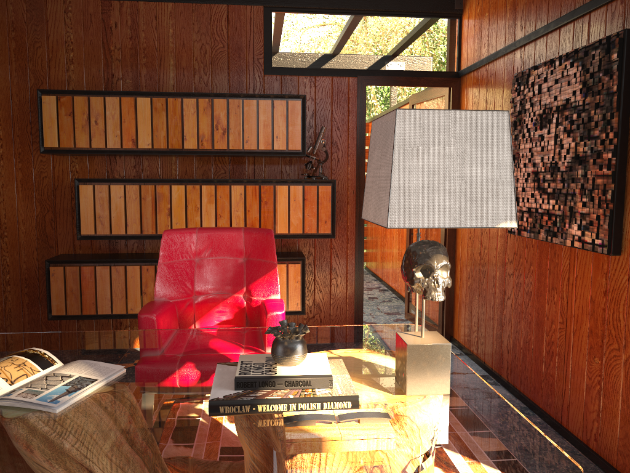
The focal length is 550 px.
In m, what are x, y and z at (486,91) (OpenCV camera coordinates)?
(1.09, -0.92, 3.45)

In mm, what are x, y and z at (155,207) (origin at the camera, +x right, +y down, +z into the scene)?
(-1018, -187, 3491)

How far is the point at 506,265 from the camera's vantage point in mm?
3198

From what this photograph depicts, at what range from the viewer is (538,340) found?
9.30 feet

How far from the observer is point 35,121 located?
3.64 meters

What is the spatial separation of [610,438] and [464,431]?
1.40 meters

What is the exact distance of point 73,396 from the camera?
1.40 metres

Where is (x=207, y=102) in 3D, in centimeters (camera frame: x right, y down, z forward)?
(-68, -84, 343)

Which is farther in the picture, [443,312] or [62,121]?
[443,312]

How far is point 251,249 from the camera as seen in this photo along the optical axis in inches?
109

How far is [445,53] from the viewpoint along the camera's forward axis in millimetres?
3894

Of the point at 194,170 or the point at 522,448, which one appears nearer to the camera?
the point at 522,448

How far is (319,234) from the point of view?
11.9 feet

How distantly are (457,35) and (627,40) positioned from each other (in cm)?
195

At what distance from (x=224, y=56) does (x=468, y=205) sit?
113 inches

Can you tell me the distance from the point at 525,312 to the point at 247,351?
180cm

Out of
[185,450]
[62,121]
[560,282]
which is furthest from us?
[62,121]

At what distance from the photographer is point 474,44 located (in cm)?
365

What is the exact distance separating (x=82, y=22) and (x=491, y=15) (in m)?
2.64

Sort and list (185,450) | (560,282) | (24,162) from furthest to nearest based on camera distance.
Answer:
(24,162), (560,282), (185,450)

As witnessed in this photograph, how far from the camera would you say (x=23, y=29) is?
3.57 m

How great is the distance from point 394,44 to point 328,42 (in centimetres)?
47
